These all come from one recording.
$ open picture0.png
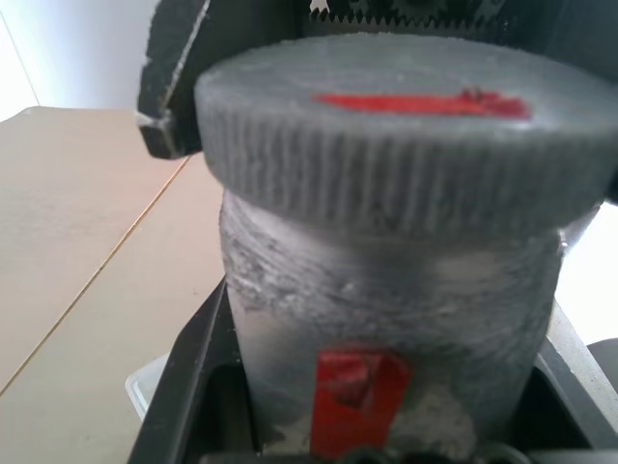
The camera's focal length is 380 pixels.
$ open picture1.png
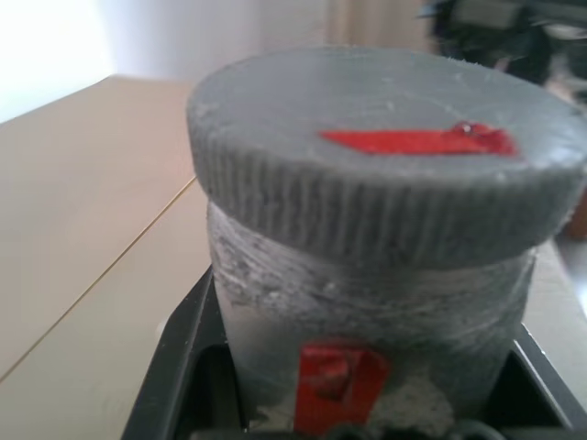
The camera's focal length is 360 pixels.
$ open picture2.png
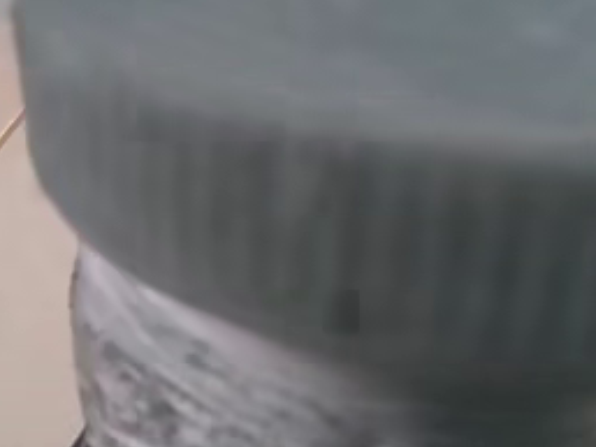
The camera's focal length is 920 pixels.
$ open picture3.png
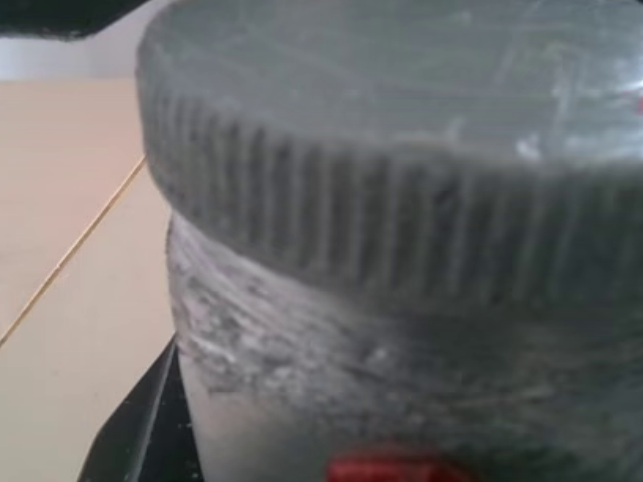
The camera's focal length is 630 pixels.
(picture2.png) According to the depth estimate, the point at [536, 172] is 1.8 inches from the camera.
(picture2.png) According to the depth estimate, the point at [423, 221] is 1.9 inches from the camera.
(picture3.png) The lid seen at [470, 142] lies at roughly 1.9 inches from the camera.
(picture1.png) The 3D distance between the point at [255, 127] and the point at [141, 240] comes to 12.2 inches.
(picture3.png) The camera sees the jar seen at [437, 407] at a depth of 2.2 inches.
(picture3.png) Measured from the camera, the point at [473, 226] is 1.9 inches away.
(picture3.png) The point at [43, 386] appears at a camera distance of 12.3 inches.
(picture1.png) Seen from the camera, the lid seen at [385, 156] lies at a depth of 1.9 inches.
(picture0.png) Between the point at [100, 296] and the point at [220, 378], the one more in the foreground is the point at [220, 378].
